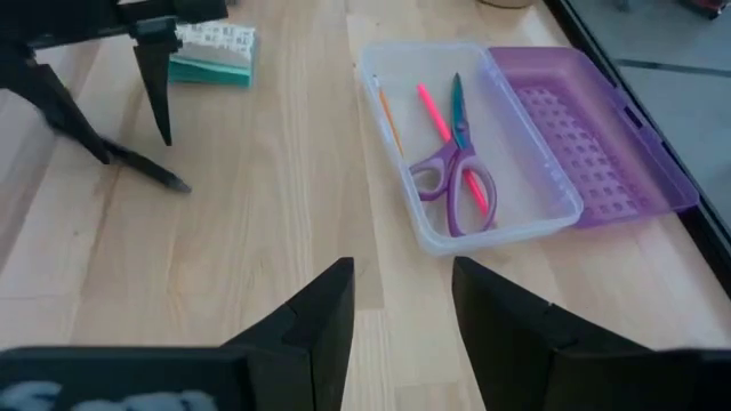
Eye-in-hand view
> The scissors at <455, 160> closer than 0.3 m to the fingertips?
Yes
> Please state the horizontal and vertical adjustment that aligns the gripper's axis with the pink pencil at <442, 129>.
In its own frame, the gripper should go toward the pink pencil at <442, 129> by 0.058 m right and 0.003 m up.
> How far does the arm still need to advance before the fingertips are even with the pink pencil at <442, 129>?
Looking down the gripper's axis, the fingertips are behind the pink pencil at <442, 129> by 0.249 m.
